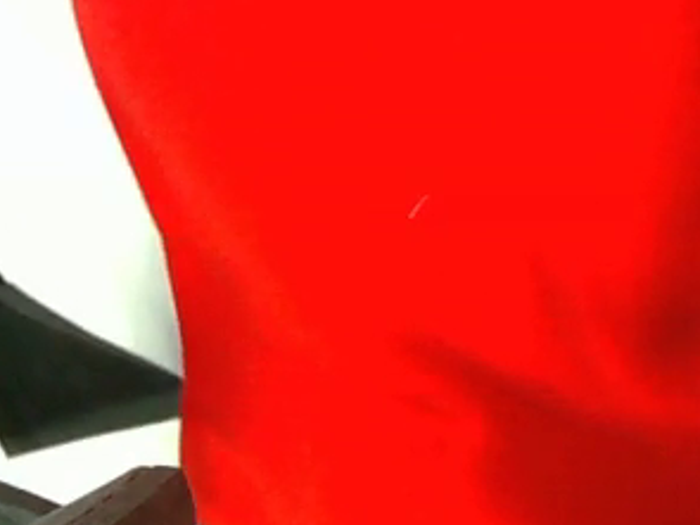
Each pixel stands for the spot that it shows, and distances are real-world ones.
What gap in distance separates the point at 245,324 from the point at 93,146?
0.176 m

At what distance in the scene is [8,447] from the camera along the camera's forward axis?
1.165ft

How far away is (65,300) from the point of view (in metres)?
0.480

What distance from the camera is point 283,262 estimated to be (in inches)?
9.31

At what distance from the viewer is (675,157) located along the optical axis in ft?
0.456

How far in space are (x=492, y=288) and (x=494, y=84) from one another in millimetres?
39

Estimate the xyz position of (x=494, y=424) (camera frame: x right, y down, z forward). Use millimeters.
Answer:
(30, 34, 191)

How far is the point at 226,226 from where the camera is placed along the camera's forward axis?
0.252m

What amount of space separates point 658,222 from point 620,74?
0.024 m

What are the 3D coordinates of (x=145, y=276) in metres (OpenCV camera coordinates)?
(-0.080, 0.007, 0.390)

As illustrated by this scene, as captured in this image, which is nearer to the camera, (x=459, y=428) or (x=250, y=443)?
(x=459, y=428)

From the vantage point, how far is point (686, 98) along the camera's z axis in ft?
0.445

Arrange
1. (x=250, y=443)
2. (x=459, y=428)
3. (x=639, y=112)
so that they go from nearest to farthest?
(x=639, y=112) < (x=459, y=428) < (x=250, y=443)

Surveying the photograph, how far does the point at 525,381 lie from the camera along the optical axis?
18.2 centimetres

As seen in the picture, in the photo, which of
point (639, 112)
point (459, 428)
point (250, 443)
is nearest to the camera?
point (639, 112)

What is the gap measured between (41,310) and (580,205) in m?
0.239

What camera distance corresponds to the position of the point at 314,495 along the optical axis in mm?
255

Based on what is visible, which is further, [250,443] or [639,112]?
[250,443]

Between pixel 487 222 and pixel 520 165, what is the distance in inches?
0.60

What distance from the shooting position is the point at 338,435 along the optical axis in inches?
9.49

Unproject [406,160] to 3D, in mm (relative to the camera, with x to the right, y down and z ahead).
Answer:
(12, -21, 198)

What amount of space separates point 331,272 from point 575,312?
0.075 metres
